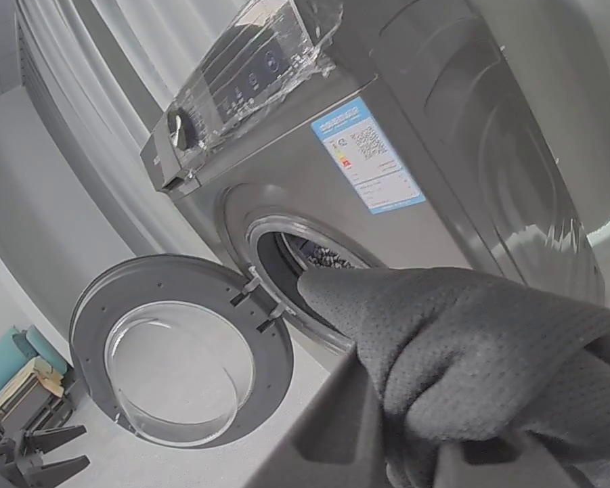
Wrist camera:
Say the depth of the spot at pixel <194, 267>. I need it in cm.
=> 69.5
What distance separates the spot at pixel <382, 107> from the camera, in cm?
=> 27.0
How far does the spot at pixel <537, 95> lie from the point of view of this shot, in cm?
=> 60.1
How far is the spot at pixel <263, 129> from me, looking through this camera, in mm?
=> 370
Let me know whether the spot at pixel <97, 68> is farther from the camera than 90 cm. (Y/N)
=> Y
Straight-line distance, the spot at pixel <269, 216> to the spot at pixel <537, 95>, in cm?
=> 61.3
